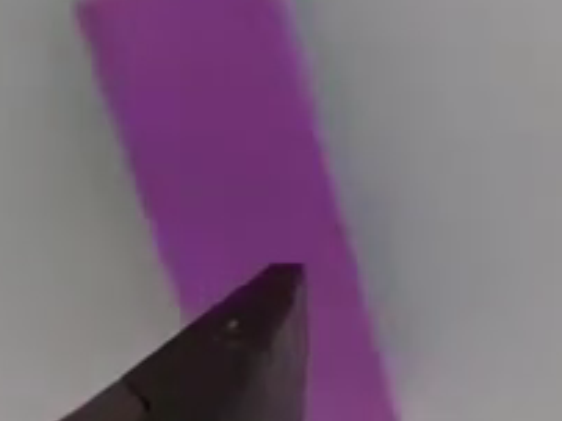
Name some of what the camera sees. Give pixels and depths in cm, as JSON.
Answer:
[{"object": "purple bar", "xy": [233, 198], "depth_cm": 11.9}]

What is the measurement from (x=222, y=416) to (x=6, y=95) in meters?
0.07

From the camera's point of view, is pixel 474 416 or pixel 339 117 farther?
pixel 474 416

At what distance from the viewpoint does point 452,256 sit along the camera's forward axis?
0.457ft

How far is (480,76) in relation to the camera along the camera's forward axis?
12.9cm

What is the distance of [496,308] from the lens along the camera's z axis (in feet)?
0.47

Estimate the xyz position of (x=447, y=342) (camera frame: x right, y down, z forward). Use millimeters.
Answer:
(27, 21, 145)

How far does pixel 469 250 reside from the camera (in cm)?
13.9

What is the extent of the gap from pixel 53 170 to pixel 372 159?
46 mm

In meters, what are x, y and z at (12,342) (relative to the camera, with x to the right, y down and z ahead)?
(-0.040, 0.019, 0.139)

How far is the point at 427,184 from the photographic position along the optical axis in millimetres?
134

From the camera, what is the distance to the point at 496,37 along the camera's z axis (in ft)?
0.42

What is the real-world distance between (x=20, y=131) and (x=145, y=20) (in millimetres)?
28

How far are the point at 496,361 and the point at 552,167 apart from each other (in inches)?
1.35

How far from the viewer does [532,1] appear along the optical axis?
0.12 metres

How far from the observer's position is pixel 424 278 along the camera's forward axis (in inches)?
5.52
